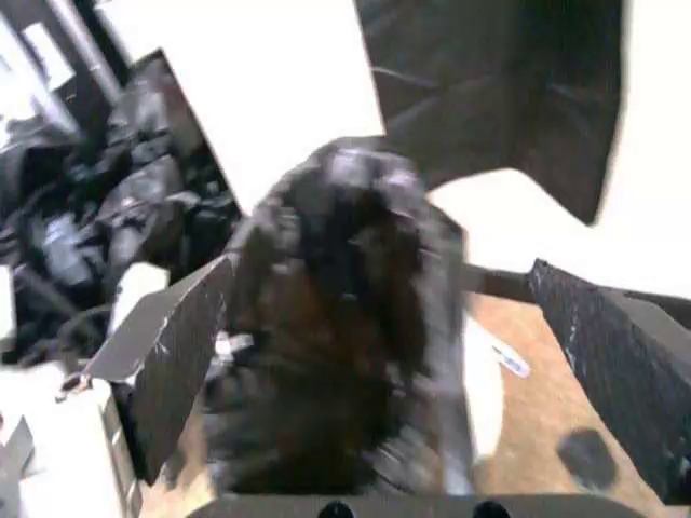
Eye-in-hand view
**Question:** Of the point at (613, 455) and the point at (194, 484), which lies nearer to the camera? Tell me briefly.
**Answer:** The point at (613, 455) is nearer the lens.

**Question:** Of the point at (262, 178) and the point at (547, 342), which lies nearer to the camera? Tell me briefly.
**Answer:** The point at (547, 342) is nearer the lens.

**Question:** How much distance separates the camera from the point at (144, 139)? Tell me briefly.
**Answer:** The depth is 715 mm.

**Question:** Give me the depth of the point at (158, 255). Tell me briefly.
**Answer:** Looks like 722 mm.

**Question:** Camera-to-point at (145, 97) range? Tell me briefly.
**Answer:** 725 mm, roughly.

